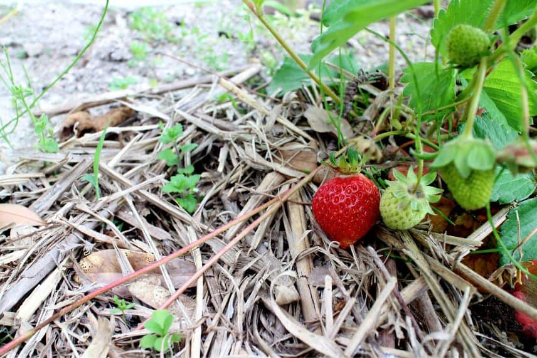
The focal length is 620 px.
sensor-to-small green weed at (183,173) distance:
35.2 cm.
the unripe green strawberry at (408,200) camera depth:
27.5 cm.
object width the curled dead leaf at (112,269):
2.1 cm.
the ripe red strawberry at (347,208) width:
3.1 cm.
